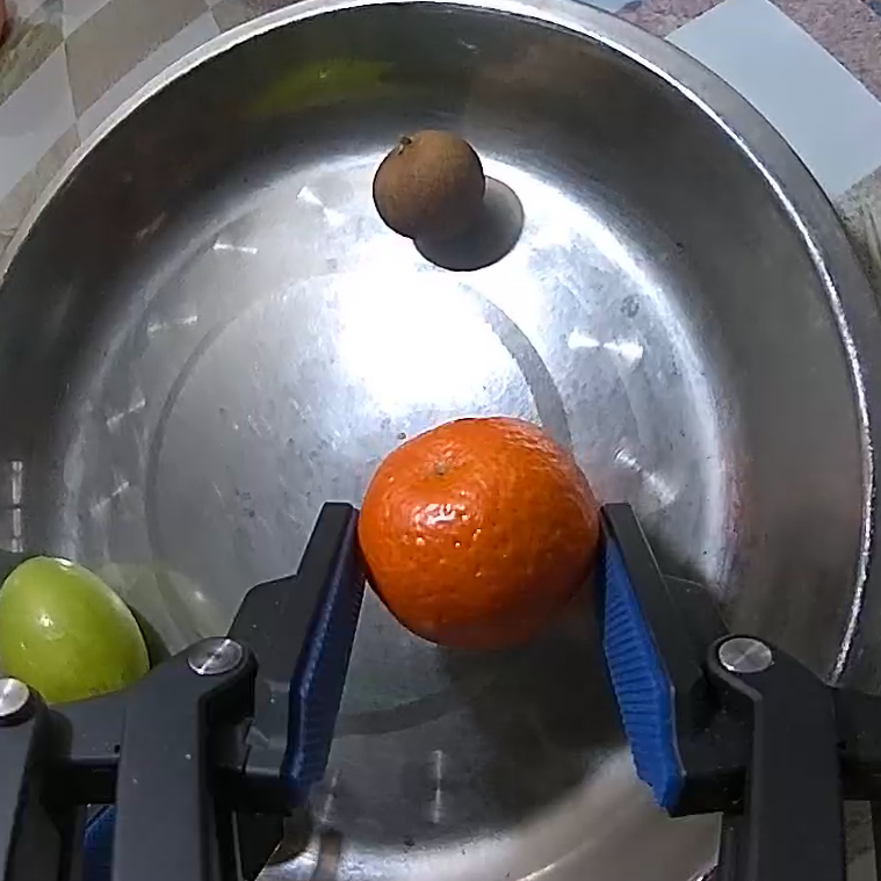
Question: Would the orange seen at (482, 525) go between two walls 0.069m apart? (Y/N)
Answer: Y

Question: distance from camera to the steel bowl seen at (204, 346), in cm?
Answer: About 18.4cm

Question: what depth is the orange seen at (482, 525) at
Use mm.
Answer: About 103mm

